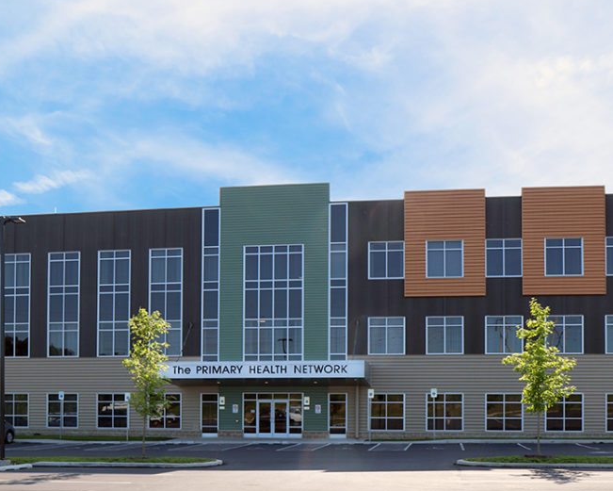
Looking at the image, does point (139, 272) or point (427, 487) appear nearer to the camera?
point (427, 487)

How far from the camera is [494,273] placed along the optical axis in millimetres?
41217

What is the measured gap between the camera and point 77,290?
45.4 meters

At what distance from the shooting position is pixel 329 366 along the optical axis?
128 ft

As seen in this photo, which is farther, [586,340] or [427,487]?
[586,340]

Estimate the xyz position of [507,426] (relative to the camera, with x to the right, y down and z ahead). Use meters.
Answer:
(10.21, 9.21, 40.50)

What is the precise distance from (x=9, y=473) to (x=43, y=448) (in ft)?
40.6

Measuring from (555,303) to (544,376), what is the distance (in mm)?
12742

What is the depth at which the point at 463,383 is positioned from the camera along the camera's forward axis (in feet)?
134

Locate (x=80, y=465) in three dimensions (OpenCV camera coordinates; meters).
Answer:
(-7.72, 7.50, 27.24)

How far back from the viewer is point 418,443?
38330mm

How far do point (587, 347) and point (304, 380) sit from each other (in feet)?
47.3

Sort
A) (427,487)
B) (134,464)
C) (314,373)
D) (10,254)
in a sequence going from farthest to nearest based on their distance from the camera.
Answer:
(10,254) > (314,373) > (134,464) > (427,487)

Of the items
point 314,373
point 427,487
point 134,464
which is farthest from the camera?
point 314,373

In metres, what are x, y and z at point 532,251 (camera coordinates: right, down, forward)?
(11.61, 0.29, 40.87)

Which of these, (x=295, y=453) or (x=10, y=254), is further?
(x=10, y=254)

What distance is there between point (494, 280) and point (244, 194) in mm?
14218

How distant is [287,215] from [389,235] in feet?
18.4

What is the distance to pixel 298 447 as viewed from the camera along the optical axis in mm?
36570

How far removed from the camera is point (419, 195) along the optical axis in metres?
42.1

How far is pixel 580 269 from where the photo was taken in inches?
1595

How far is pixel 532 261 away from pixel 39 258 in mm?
27557

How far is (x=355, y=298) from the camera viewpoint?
4209cm
